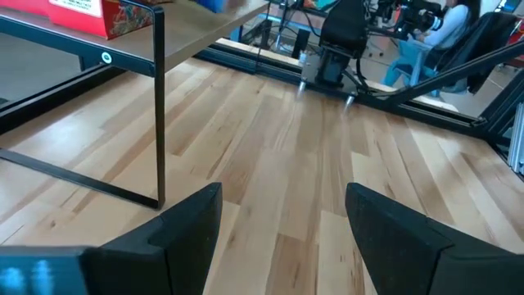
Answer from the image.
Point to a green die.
There isn't a green die in this view.
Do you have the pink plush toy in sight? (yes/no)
no
